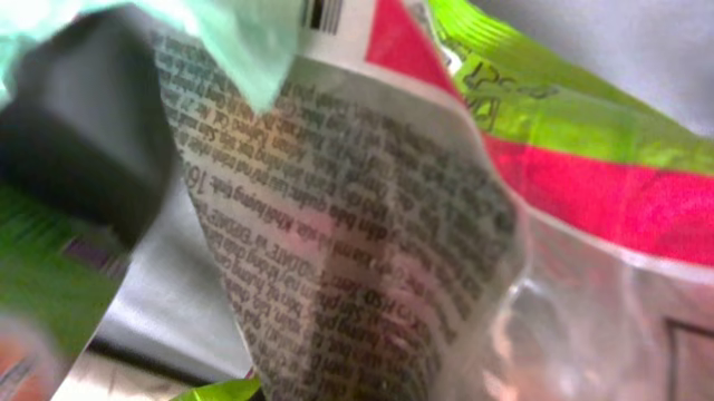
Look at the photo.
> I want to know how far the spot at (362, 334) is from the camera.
It's about 6.7cm away.
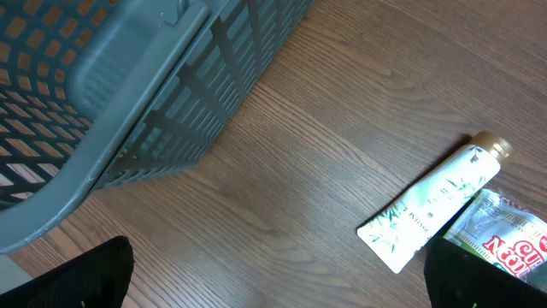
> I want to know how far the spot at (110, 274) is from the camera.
It's about 7.9cm away.
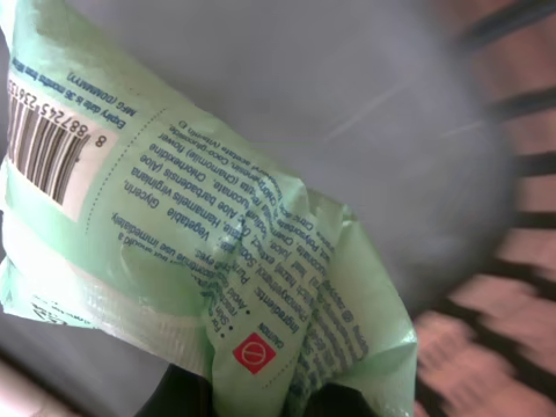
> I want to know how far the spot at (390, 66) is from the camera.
It's about 18.8cm away.
